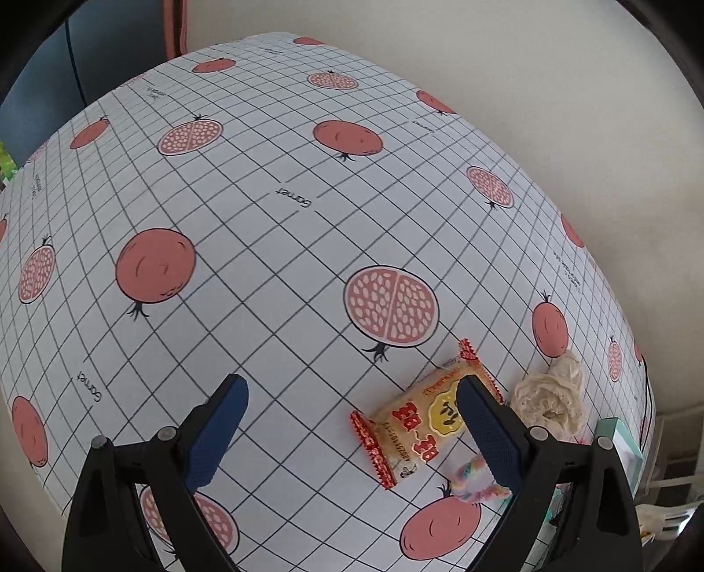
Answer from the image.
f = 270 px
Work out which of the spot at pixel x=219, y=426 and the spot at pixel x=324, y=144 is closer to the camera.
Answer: The spot at pixel x=219, y=426
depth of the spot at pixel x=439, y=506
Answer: 5.9 in
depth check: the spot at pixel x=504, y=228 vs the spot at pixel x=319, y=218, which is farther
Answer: The spot at pixel x=504, y=228
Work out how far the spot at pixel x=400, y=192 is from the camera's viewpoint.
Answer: 9.1 in
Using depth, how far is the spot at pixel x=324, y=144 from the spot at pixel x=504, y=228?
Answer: 8.2 in
